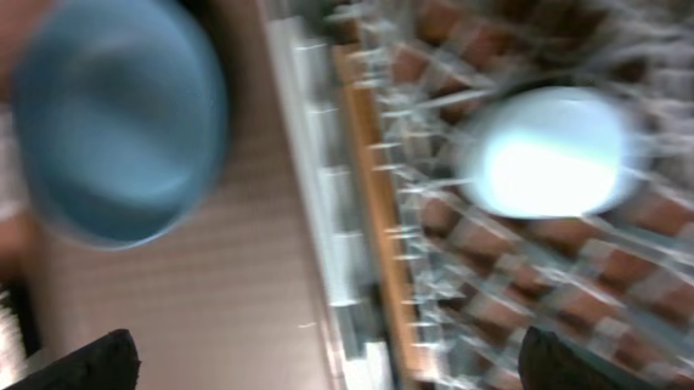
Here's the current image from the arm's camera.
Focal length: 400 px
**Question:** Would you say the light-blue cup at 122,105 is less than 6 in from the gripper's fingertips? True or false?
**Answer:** False.

